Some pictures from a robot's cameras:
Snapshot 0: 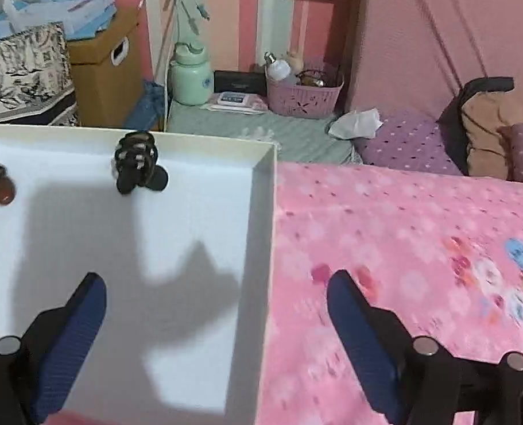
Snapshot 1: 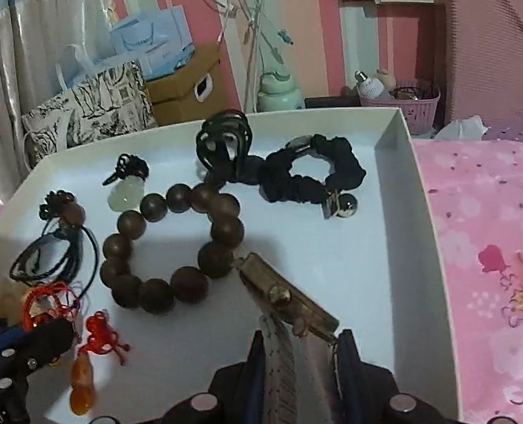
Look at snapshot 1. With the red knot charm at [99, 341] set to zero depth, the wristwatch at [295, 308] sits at -0.054 m.
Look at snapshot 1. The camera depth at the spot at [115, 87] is 0.497 m.
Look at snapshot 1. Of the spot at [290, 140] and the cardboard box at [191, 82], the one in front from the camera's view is the spot at [290, 140].
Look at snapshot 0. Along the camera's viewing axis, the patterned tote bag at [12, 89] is 0.468 m out.
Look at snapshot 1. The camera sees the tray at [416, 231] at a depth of 0.152 m.
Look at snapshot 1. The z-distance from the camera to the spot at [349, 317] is 0.150 m.
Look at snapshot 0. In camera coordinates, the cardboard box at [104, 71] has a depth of 0.661 m.
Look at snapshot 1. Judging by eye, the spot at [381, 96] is 0.737 m from the camera.
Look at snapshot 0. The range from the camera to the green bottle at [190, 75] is 0.822 m.
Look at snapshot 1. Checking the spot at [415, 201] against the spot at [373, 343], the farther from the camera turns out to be the spot at [415, 201].
